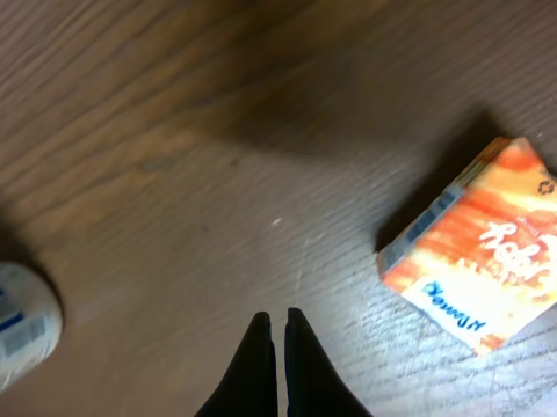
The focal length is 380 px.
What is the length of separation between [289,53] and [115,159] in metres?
0.105

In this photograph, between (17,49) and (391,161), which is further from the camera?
(17,49)

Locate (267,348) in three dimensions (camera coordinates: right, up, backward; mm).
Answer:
(-2, -28, -75)

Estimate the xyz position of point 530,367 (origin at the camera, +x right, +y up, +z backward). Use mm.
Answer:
(115, -73, -173)

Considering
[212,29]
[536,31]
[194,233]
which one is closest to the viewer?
[536,31]

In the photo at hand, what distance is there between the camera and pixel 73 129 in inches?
7.85

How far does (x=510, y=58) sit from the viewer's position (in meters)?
0.151

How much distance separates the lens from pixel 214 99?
0.591ft

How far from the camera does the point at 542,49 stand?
148 mm

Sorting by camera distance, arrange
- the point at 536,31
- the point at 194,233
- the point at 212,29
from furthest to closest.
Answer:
1. the point at 194,233
2. the point at 212,29
3. the point at 536,31

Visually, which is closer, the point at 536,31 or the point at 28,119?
the point at 536,31

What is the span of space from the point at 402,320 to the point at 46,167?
206mm

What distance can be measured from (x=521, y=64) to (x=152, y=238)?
18.8cm

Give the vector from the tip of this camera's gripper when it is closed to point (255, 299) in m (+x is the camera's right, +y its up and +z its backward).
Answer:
(-0.010, -0.013, -0.101)

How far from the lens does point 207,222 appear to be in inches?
7.60

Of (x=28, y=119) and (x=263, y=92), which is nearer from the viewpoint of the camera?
(x=263, y=92)

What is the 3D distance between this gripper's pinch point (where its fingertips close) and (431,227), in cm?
8.2

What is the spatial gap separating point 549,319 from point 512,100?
0.319 ft

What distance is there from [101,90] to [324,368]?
0.184m

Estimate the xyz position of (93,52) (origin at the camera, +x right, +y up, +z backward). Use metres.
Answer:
(-0.094, 0.080, -0.189)

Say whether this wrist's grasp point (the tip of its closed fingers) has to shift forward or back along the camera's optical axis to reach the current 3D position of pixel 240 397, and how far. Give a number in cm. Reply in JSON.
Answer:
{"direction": "back", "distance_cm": 3.7}

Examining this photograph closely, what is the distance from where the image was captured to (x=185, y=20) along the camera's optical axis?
17.6 centimetres

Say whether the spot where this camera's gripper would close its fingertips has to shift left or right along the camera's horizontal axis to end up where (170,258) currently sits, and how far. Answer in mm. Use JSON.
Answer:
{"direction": "left", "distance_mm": 56}

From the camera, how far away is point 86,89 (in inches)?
7.62

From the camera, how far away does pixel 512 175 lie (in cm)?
13.2

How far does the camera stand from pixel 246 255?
0.192 meters

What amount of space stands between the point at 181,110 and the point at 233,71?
3.3cm
